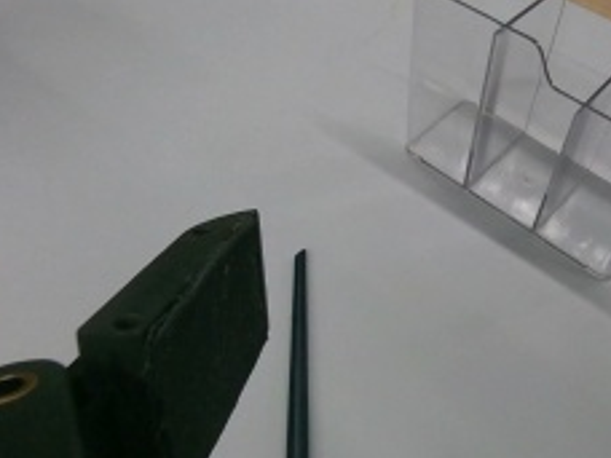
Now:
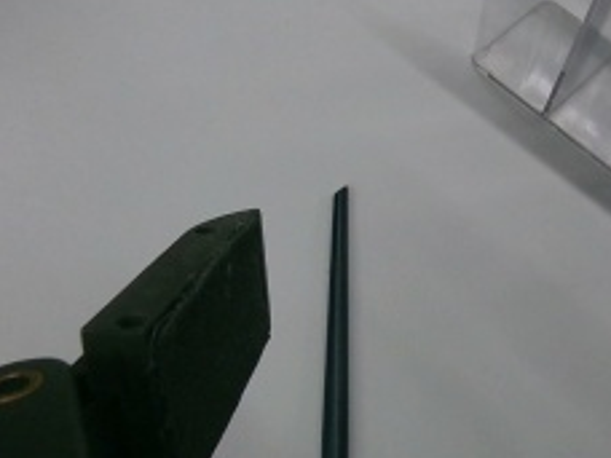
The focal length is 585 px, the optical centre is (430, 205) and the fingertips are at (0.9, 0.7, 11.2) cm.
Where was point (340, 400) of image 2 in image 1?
[301, 414]
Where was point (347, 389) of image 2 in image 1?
[307, 408]
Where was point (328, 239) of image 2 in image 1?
[290, 293]
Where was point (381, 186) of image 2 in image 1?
[335, 250]
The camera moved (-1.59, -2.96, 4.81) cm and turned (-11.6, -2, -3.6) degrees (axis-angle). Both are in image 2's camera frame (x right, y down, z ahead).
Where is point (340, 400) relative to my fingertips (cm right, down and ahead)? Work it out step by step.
Match in image 1: (301, 414)
Lens distortion: small
With the camera's turn undone = (301, 414) rotated by (11.6, 2, 3.6) degrees = (319, 280)
Shift in y = 280 - 400 = -120 px
Pixels from centre = 280 - 205 = 75 px
Depth = (focal length * move down - pixels from centre * move ahead) / shift = (585 * (-2.96) - 75 * 4.81) / (-120) = (-1731.6 - 360.75) / (-120) = -2092.35 / (-120) = 17.4 cm
Right of the camera = (x - centre x) * depth / focal length = (340 - 430) * 17.4 / 585 = -2.7 cm
Down from the camera = (y - centre y) * depth / focal length = (400 - 205) * 17.4 / 585 = 5.8 cm
From the fingertips = (right, down, depth) - fingertips = (-2.7, 5.8, 17.4) - (0.9, 0.7, 11.2) = (-3.6, 5.1, 6.2) cm
Would closing now pinch that exact spot? no
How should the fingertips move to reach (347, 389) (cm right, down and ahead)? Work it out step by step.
Match in image 1: (307, 408)
Lens distortion: small
With the camera's turn undone = (307, 408) rotated by (11.6, 2, 3.6) degrees = (325, 275)
Shift in y = 275 - 389 = -114 px
Pixels from centre = 275 - 205 = 70 px
Depth = (focal length * move down - pixels from centre * move ahead) / shift = (585 * (-2.96) - 70 * 4.81) / (-114) = (-1731.6 - 336.7) / (-114) = -2068.3 / (-114) = 18.1 cm
Right of the camera = (x - centre x) * depth / focal length = (347 - 430) * 18.1 / 585 = -2.6 cm
Down from the camera = (y - centre y) * depth / focal length = (389 - 205) * 18.1 / 585 = 5.7 cm
From the fingertips = (right, down, depth) - fingertips = (-2.6, 5.7, 18.1) - (0.9, 0.7, 11.2) = (-3.5, 5.0, 6.9) cm
Would closing now pinch that exact spot? no
